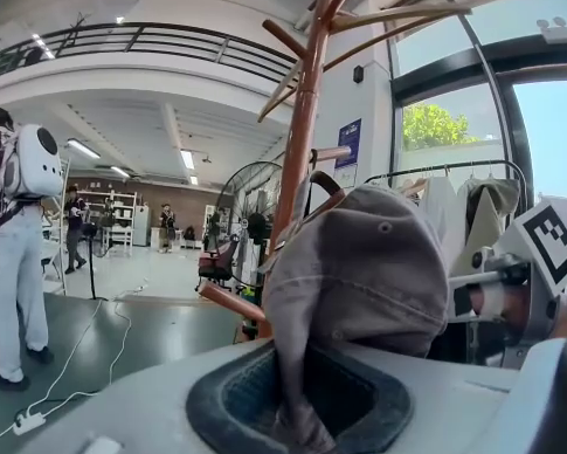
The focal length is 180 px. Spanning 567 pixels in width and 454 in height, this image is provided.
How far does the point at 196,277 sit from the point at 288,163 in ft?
12.880

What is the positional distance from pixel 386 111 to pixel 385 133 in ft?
0.853

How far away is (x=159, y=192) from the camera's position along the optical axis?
5326 millimetres

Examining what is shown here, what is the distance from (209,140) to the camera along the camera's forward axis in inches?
128.06

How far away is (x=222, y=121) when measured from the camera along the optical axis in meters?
2.612

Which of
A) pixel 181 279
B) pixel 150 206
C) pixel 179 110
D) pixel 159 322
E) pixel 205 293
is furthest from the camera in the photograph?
pixel 150 206

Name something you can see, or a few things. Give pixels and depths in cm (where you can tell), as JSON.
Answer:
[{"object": "cap", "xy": [362, 269]}, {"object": "coat rack", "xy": [299, 153], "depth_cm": 21.1}]

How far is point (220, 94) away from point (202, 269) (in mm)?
2645

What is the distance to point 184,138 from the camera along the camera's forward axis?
3.155 metres

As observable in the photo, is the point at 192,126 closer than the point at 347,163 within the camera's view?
No

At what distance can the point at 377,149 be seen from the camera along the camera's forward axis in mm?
1307

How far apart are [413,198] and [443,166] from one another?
0.266 meters

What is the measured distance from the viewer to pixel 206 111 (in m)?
1.962

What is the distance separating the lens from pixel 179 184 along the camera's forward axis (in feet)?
18.271

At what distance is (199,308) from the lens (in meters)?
2.028

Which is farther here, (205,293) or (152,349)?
(152,349)

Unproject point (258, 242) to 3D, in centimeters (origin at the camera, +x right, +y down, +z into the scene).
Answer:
(-15.7, 9.9, 111.5)

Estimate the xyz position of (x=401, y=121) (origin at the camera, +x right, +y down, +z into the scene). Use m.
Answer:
(1.109, -1.062, 1.412)
